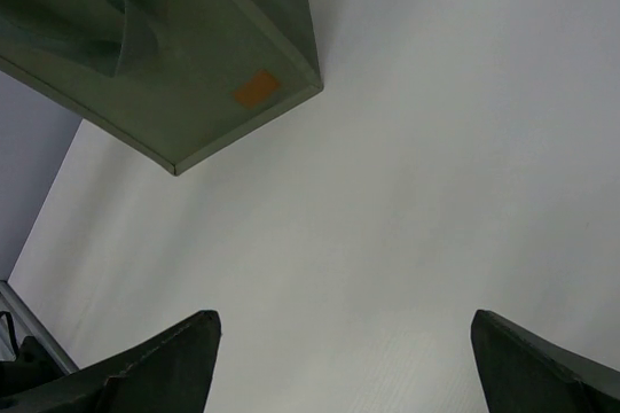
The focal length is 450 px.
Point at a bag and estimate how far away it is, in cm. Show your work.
Position in the image: (178, 68)
Endpoints: (16, 78), (320, 78)
Apparent size = 320 - 16 = 304 px
Real size: about 30.7 cm
Distance = focal length * real size / apparent size = 450 * 30.7 / 304 = 45.4 cm
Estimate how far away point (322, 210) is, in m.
0.461
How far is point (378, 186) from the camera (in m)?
0.432
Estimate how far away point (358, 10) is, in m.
0.508
